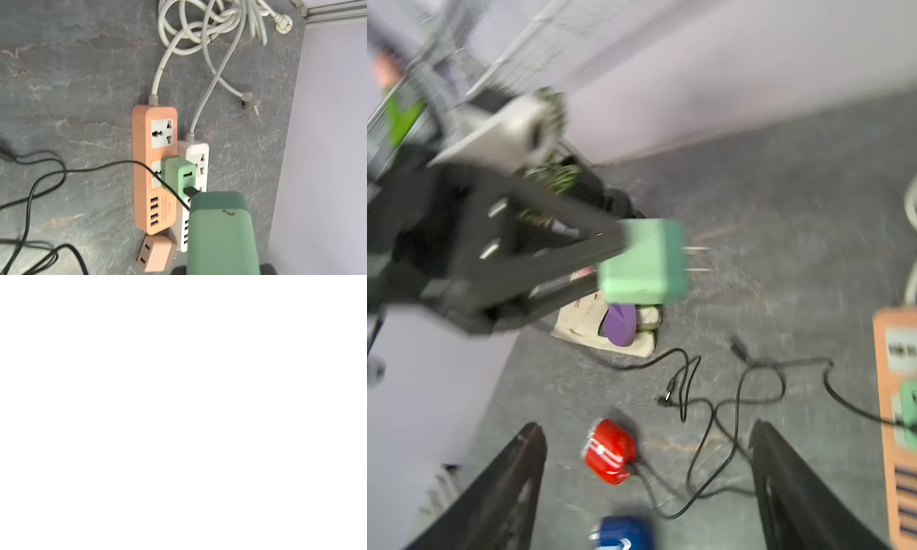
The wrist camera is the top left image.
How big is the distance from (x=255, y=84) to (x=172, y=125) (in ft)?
0.826

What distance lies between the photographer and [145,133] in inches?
12.08

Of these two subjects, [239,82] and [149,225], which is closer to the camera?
[149,225]

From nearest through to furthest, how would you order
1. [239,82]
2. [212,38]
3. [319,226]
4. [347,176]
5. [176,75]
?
[176,75] < [212,38] < [239,82] < [347,176] < [319,226]

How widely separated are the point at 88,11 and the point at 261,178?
1.526 ft

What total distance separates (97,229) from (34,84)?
0.552 feet

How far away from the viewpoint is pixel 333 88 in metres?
0.597

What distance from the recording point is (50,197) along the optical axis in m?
0.278

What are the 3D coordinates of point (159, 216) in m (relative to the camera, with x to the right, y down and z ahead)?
(-0.030, 0.100, 0.338)

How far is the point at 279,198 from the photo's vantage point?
69.4 cm

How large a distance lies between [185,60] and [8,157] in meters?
0.238

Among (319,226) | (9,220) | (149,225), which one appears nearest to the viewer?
(9,220)

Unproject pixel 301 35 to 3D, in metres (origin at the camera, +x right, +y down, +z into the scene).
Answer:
(0.305, -0.247, 0.599)

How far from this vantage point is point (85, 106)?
0.287 m

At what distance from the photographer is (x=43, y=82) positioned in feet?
0.851

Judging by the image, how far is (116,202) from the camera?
1.080 ft

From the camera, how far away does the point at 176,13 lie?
33.6 centimetres

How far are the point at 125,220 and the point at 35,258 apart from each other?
3.96 inches

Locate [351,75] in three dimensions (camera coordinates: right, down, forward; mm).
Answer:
(425, -146, 569)

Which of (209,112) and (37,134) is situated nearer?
(37,134)

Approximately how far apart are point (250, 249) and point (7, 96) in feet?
0.826

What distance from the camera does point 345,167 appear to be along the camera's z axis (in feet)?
1.879

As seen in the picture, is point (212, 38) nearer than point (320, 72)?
Yes
